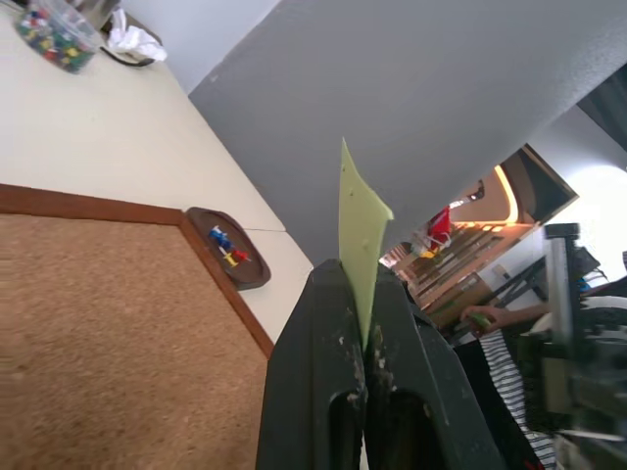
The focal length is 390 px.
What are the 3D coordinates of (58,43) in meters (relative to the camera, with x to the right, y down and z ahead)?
(-0.240, -0.185, 0.358)

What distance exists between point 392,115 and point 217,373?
703 mm

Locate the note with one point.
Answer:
(358, 236)

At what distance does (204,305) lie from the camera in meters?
0.267

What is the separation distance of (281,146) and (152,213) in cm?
55.4

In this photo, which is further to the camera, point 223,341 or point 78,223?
point 223,341

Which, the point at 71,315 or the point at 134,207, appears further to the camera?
the point at 134,207

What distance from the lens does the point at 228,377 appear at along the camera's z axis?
234 mm

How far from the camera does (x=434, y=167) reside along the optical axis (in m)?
0.879

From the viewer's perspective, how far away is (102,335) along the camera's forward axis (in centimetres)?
18.1

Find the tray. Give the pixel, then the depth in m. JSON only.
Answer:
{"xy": [227, 260], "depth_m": 0.347}

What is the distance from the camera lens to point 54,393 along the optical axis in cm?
14.6

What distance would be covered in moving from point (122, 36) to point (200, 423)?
1.702 feet

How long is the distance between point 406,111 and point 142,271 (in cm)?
70.2

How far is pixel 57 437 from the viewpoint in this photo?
0.137 m

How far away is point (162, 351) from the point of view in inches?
8.08

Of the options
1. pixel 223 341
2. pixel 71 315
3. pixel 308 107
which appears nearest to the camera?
pixel 71 315

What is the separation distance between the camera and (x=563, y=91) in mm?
859

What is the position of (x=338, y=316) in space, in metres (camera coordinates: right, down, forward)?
(0.004, 0.013, 0.066)
